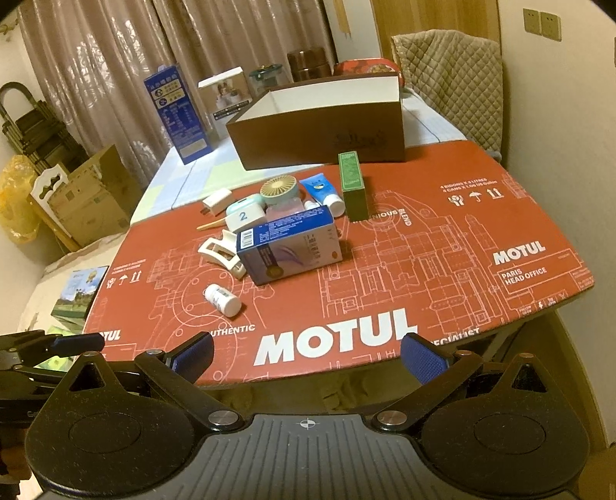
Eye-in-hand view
I need the actual distance from the spot at pixel 480,177 to the spot at pixel 114,210, not the on-screen one.
A. 1423 millimetres
B. 834 millimetres
A.
How long would a straight line from the spot at pixel 151,41 to the spot at pixel 197,185 be?
A. 4759 millimetres
B. 2565 millimetres
C. 1382 millimetres
C.
what depth is the spot at pixel 394,317 at
A. 295 millimetres
B. 525 millimetres
A.
What depth would a depth sensor at the camera report for the spot at pixel 151,41?
A. 1097 millimetres
B. 778 millimetres
C. 1548 millimetres
D. 552 millimetres
A.
Can you tell how far the spot at pixel 114,210 is from the camera?
A. 1139 millimetres
B. 655 millimetres
A.
How much more distant from the viewpoint is the spot at pixel 197,185 than the spot at pixel 501,197?
A. 471 millimetres
B. 70 millimetres
C. 132 millimetres
D. 249 millimetres
D.
Kindly provide the distance between the spot at pixel 501,197 and the spot at pixel 481,316.
A. 225 millimetres
B. 111 millimetres
C. 55 millimetres
A.
